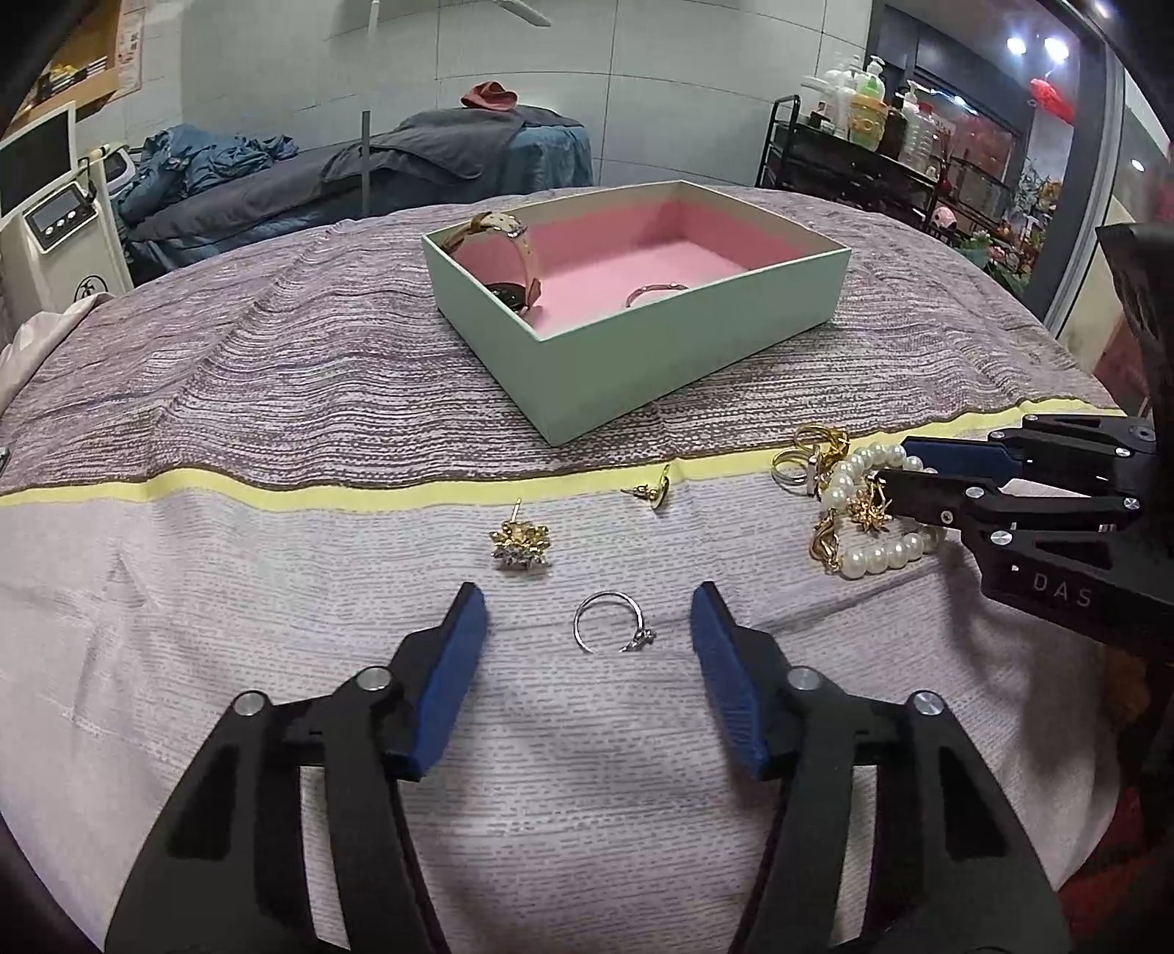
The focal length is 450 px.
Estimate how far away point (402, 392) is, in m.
0.19
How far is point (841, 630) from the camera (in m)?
0.12
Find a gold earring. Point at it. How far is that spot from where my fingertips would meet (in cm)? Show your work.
Where the fingertips would meet: pixel (584, 591), depth ≈ 13.1 cm
Gold earring: pixel (519, 544), depth ≈ 13.3 cm
Forward = object depth − fingertip depth = 13.3 − 13.1 = 0.2 cm
Right of the fingertips ≈ -1.9 cm
Down from the fingertips ≈ -1.4 cm
Total distance = √(forward² + right² + down²) = √(0.2² + (-1.9)² + (-1.4)²) = 2.4 cm
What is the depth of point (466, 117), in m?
0.68
